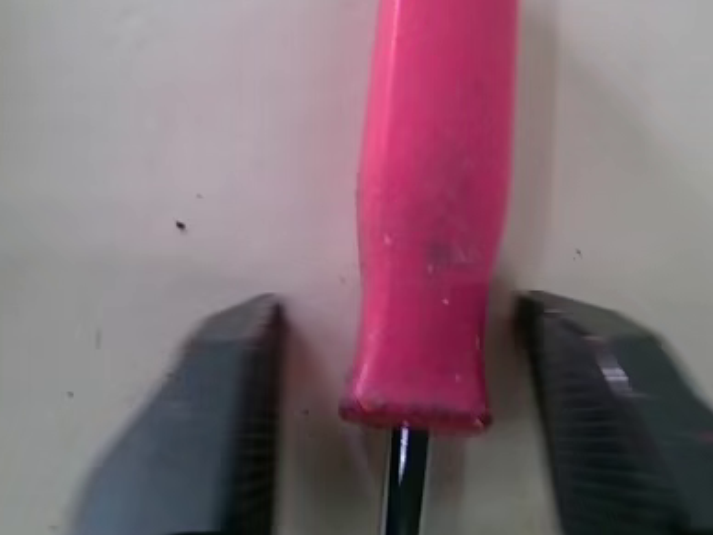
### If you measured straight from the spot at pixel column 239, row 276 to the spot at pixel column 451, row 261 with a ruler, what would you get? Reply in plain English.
The straight-line distance between the spot at pixel column 239, row 276 and the spot at pixel column 451, row 261 is 0.032 metres.

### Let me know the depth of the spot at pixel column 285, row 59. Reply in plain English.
The spot at pixel column 285, row 59 sits 0.114 metres from the camera.

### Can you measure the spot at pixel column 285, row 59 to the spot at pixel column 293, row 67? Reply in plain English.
The actual distance between the spot at pixel column 285, row 59 and the spot at pixel column 293, row 67 is close to 0.002 metres.

